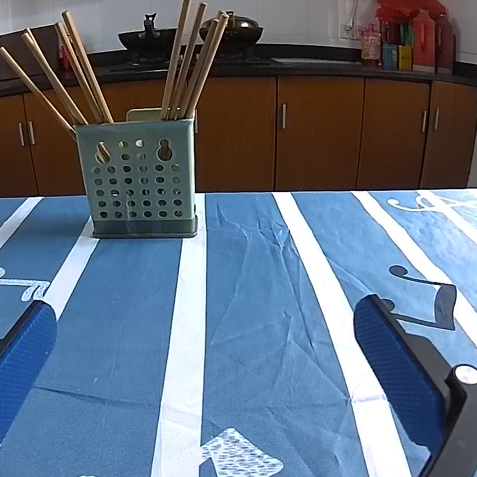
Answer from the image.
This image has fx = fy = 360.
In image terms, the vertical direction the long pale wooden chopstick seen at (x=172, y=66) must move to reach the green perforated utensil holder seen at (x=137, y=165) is down.
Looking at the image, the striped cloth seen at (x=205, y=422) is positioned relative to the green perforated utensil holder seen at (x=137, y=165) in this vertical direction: down.
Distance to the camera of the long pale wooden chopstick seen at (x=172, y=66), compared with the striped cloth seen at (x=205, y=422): farther.
